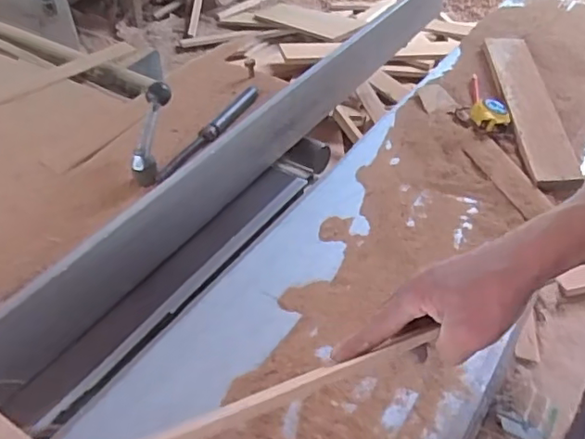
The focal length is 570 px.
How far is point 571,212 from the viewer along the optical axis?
0.423m

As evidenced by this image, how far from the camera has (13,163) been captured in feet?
2.800

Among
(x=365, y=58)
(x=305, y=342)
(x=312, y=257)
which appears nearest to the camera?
(x=305, y=342)

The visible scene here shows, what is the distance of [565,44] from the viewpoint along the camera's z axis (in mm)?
987

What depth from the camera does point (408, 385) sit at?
1.892ft

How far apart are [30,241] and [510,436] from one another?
0.754 meters

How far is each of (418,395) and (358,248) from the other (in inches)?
7.56

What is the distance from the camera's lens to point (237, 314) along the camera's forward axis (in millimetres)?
644

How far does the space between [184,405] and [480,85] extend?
0.665 metres

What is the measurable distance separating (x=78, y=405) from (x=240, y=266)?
0.202m

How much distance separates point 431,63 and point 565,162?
4.983 feet

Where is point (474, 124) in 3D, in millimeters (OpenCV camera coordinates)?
(270, -141, 810)

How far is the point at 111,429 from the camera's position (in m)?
0.576

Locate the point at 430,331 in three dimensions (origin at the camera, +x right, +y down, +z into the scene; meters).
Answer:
(0.109, 0.083, 0.456)

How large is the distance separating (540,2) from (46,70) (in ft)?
3.276

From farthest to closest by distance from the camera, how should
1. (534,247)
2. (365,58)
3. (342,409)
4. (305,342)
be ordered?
(365,58), (305,342), (342,409), (534,247)

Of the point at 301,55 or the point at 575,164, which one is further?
the point at 301,55

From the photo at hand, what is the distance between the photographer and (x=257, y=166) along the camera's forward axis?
78.9 centimetres

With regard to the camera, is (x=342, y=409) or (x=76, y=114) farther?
(x=76, y=114)

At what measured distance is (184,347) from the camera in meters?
0.624

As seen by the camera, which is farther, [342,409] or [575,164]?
[575,164]

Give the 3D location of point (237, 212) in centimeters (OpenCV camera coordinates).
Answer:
(-6.6, -1.6, 75.6)

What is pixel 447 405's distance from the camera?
557mm
